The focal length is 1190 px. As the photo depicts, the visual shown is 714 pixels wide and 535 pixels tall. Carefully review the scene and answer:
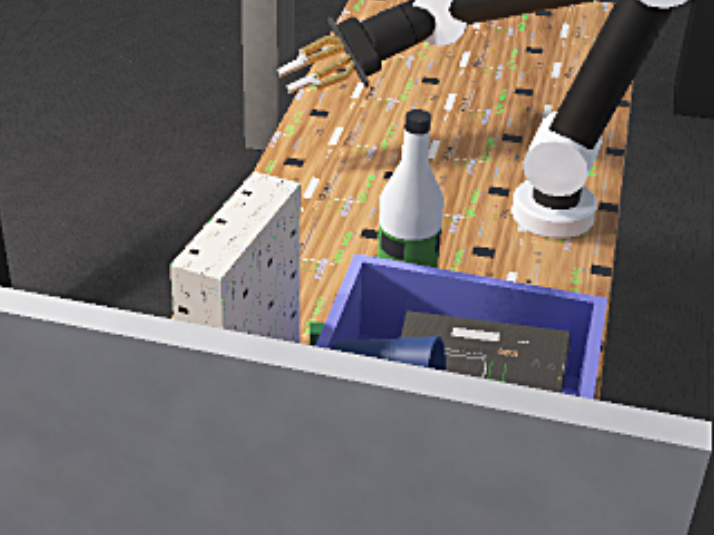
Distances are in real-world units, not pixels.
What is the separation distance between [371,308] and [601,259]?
369 mm

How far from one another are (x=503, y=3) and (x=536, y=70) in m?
0.446

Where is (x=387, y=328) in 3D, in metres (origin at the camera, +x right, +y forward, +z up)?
(0.037, 1.529, -0.077)

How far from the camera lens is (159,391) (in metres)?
0.656

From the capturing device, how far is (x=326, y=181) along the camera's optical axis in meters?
1.835

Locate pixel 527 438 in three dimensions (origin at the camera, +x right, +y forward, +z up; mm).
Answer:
(84, 612, -85)

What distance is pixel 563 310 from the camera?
1446 millimetres

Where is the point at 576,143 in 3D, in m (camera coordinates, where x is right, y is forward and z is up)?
(0.293, 1.659, 0.168)

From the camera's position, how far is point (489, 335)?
53.89 inches

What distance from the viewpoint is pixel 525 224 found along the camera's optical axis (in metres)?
1.740

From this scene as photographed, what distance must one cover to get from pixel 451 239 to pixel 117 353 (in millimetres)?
1114

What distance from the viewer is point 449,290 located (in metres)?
1.470

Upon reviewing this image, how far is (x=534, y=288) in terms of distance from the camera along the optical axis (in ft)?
4.743

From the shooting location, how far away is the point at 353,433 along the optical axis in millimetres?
639

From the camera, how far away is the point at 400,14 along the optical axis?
1801mm
